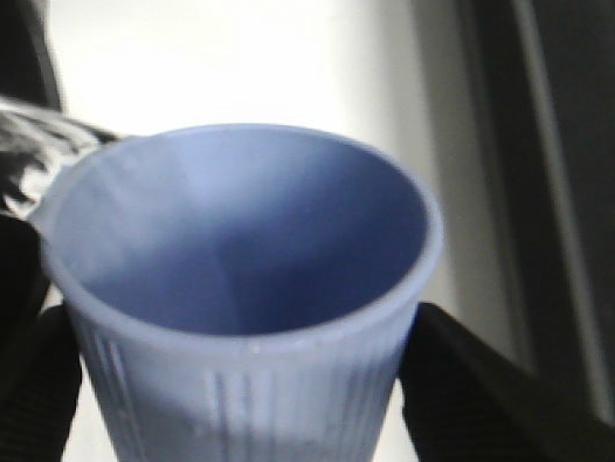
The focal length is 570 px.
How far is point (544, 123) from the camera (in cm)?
27.9
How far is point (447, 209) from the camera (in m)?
0.348
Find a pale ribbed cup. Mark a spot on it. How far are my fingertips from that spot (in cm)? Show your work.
Where the fingertips would meet: at (248, 347), depth ≈ 11.7 cm
Pale ribbed cup: at (239, 268), depth ≈ 15.3 cm
Ahead = object depth - fingertip depth = 15.3 - 11.7 = 3.6 cm
Right of the fingertips ≈ -0.2 cm
Down from the fingertips ≈ -1.1 cm
Total distance = √(ahead² + right² + down²) = √(3.6² + (-0.2)² + (-1.1)²) = 3.8 cm
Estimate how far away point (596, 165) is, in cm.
29.2
